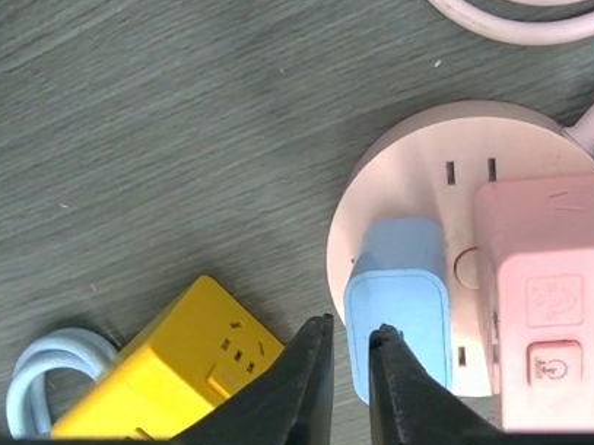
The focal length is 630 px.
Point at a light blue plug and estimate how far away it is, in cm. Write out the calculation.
Location: (397, 296)
Endpoints: (344, 314), (448, 304)
Size in the image = sqrt((448 - 344)**2 + (314 - 304)**2) = 104 px
True size ~ 2.7 cm
Distance from the camera = focal length * true size / size in the image = 630 * 2.7 / 104 = 16.4 cm
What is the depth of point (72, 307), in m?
0.266
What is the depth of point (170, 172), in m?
0.237
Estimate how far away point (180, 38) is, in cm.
21.8
